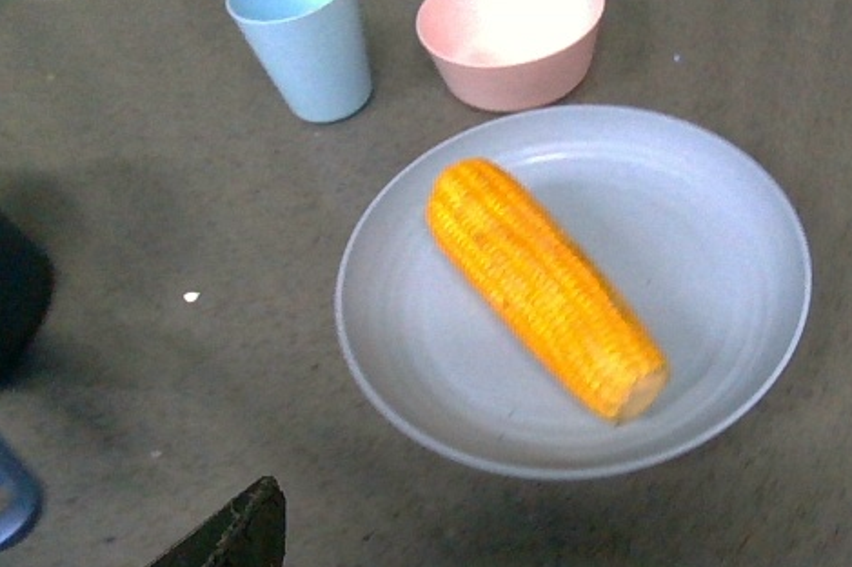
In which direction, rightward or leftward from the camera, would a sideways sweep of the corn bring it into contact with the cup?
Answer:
leftward
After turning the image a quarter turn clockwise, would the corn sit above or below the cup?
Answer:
below
